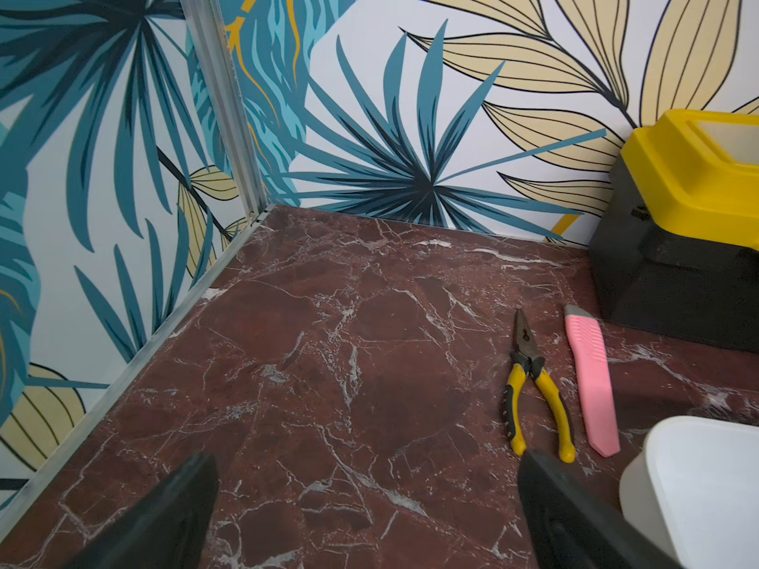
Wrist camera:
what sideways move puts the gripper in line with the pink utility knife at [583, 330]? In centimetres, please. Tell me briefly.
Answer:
Approximately 24.0 centimetres right.
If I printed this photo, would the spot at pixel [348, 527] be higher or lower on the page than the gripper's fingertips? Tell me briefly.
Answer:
The spot at pixel [348, 527] is lower in the photo.
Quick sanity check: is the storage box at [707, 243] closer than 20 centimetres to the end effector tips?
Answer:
no
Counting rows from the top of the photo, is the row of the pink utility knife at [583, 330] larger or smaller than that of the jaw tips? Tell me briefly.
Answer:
The row number is smaller for the pink utility knife at [583, 330].
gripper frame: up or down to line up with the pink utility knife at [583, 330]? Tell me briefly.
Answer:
You'd move down.
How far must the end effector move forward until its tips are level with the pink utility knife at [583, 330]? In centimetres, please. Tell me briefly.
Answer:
22.9 centimetres in the pointing direction.
